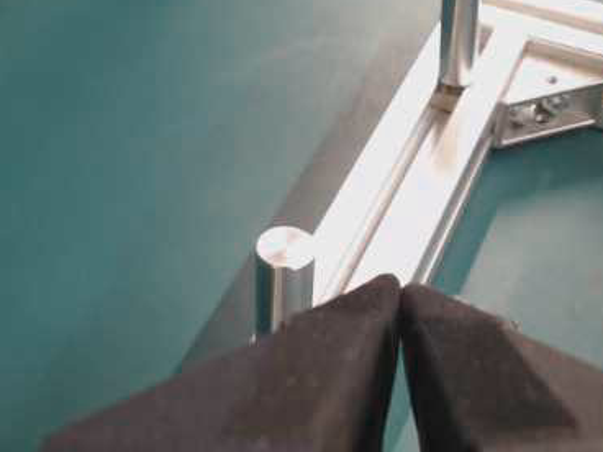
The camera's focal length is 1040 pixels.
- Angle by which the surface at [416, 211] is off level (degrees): 10°
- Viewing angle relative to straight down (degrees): 46°
